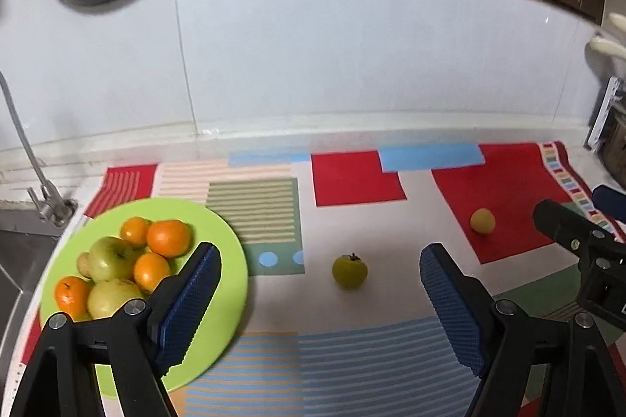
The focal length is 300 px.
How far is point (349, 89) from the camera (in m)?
0.37
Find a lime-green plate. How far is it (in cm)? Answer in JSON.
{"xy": [219, 325], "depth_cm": 19.7}
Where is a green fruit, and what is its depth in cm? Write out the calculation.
Location: (349, 272)
Edges: (337, 283), (360, 259)
Size in pixels = √((360 − 337)² + (283 − 259)²) = 33 px
Real size ≈ 2.8 cm
Depth = focal length × real size / size in pixels = 300 × 2.8 / 33 = 25.5 cm
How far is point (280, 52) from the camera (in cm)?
33.2
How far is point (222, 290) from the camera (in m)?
0.22
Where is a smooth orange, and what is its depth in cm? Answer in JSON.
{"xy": [170, 239], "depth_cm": 24.2}
